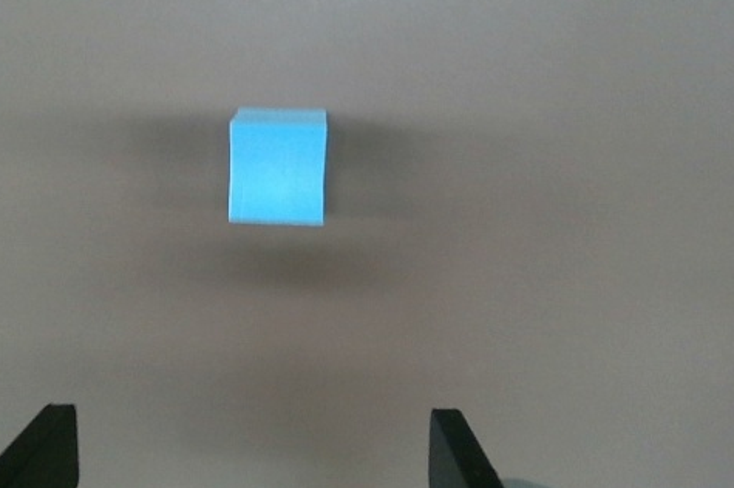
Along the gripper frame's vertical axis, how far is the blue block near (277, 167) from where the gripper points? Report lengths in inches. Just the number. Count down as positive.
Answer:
-2.4
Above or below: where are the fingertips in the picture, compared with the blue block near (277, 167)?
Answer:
below
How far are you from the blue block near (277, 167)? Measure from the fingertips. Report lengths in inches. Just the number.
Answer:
7.9
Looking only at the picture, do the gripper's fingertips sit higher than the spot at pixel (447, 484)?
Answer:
yes
